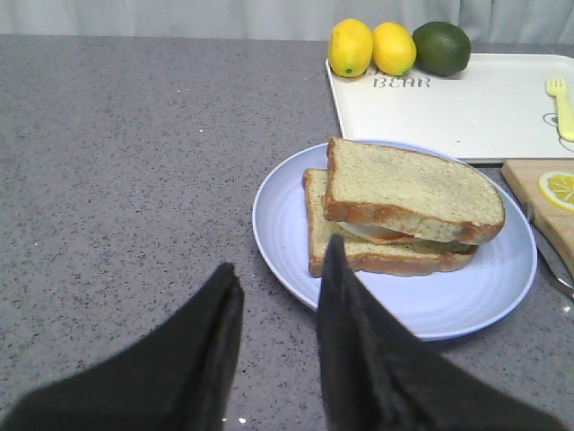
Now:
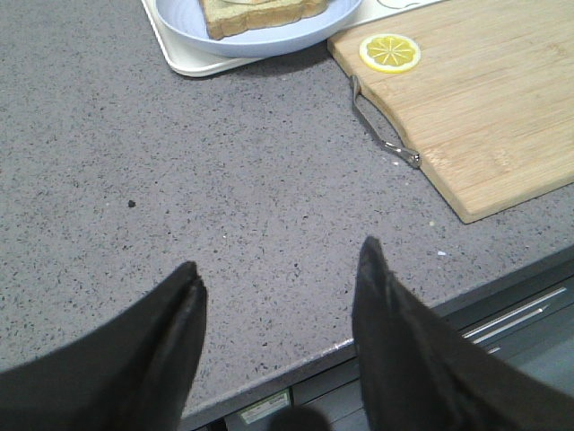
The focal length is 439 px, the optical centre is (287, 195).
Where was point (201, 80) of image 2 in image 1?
hidden
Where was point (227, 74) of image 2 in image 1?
hidden
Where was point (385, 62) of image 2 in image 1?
[566, 199]
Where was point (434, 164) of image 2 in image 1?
out of view
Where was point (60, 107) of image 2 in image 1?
[243, 156]
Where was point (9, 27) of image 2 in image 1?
[217, 83]
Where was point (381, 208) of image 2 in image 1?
[543, 347]
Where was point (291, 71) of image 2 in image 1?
hidden
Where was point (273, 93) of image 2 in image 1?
hidden
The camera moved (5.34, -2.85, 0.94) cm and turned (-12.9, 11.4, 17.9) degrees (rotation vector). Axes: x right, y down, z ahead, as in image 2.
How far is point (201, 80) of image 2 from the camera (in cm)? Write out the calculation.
Match in image 1: hidden, so can't triangulate
Depth by eye ≈ 44.1 cm
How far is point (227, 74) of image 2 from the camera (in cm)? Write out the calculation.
Match in image 1: hidden, so can't triangulate
Depth by eye ≈ 44.4 cm
